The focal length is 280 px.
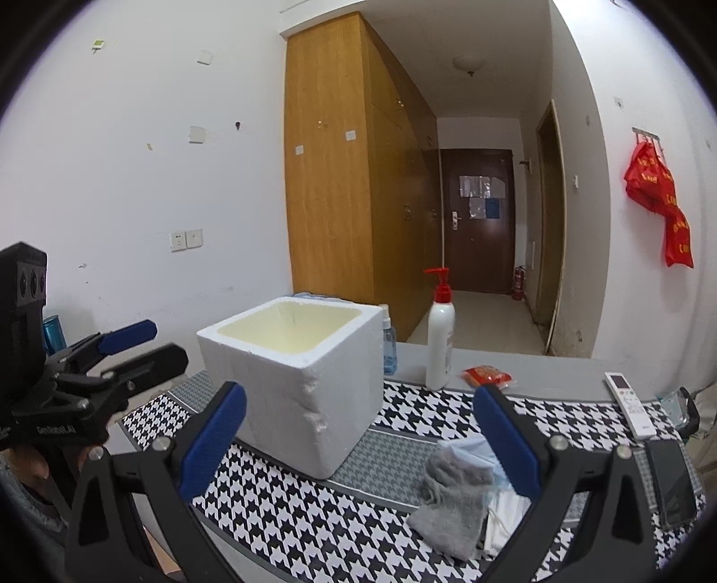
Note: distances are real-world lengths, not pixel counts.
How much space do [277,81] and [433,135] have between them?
91.03 inches

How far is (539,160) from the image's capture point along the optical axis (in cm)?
204.9

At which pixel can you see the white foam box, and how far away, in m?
(296, 381), 0.228 m

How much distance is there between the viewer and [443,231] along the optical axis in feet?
12.07

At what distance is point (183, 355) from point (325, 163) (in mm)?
1601

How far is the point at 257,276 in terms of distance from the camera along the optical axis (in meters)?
1.53

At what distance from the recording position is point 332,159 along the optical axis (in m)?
1.45

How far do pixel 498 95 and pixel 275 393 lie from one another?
3581mm

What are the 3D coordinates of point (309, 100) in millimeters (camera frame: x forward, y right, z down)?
(1370, -314, -1300)

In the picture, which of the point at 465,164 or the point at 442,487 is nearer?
the point at 442,487

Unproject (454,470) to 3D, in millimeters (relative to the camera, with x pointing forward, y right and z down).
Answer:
(222, 94, 161)

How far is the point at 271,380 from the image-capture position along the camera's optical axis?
24.3 cm

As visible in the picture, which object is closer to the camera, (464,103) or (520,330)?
(520,330)

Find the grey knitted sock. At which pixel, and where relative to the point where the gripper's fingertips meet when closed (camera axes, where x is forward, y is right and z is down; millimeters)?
(453, 502), offset (77, 91, 157)

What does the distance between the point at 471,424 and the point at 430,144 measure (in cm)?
332.3

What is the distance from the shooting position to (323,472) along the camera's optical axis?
0.26 metres

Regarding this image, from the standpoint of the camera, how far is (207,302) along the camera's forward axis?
121.6cm

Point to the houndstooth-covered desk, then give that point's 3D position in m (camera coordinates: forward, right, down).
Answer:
(287, 516), at (0.219, -0.075, 0.221)

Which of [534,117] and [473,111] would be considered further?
[473,111]

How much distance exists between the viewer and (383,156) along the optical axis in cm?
154.7
